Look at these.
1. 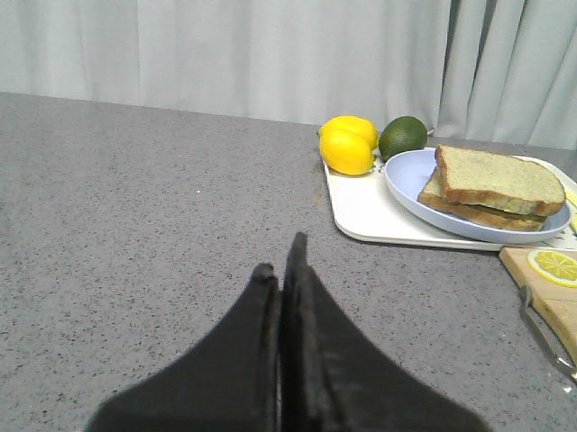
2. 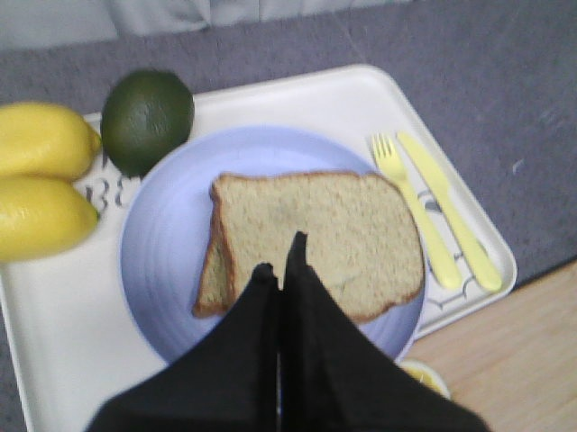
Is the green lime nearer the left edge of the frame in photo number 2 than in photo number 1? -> yes
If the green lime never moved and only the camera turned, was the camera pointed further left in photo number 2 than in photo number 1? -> no
